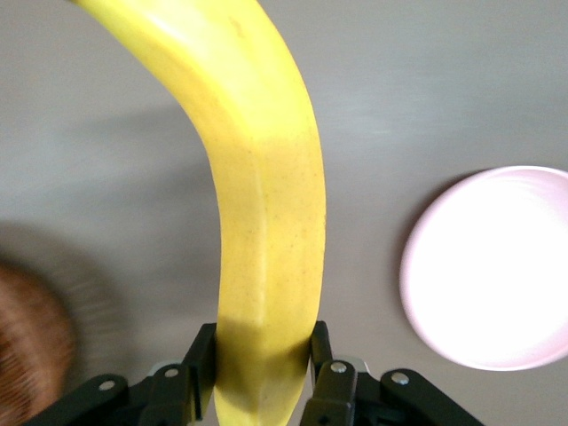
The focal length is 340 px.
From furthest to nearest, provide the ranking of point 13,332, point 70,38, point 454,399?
point 454,399
point 70,38
point 13,332

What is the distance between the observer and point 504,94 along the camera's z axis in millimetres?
309

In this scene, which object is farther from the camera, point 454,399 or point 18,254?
point 454,399

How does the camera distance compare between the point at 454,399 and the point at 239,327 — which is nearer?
the point at 239,327

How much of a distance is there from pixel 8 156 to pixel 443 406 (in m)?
0.400

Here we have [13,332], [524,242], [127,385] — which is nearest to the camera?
[127,385]

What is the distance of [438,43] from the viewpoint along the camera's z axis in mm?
303

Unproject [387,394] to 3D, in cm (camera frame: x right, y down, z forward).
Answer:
(3.1, 5.5, 10.4)

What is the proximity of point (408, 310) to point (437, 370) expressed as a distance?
8.8cm

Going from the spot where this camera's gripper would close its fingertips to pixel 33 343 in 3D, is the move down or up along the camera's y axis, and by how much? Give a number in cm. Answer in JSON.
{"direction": "down", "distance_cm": 4.8}

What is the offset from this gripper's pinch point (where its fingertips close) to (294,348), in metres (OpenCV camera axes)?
(0.014, -0.009, -0.034)

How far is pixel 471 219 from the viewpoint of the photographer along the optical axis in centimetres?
32.4

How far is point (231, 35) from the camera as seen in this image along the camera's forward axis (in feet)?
0.306

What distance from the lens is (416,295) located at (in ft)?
1.085

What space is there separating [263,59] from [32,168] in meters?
0.329

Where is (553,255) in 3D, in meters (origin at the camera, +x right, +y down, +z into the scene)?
(0.259, 0.039, 0.330)

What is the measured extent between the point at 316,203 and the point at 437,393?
69 mm

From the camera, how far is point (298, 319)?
0.418 ft

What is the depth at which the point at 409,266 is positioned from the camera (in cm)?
32.3

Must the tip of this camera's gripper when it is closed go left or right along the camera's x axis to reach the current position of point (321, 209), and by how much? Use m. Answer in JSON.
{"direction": "right", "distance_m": 0.023}

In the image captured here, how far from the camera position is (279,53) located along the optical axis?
0.331ft

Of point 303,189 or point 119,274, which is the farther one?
point 119,274

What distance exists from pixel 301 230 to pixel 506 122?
11.55 inches

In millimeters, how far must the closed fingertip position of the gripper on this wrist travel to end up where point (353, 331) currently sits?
214

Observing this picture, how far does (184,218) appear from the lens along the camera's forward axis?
1.094 feet

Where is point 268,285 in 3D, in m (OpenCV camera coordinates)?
(-0.006, 0.024, 0.117)
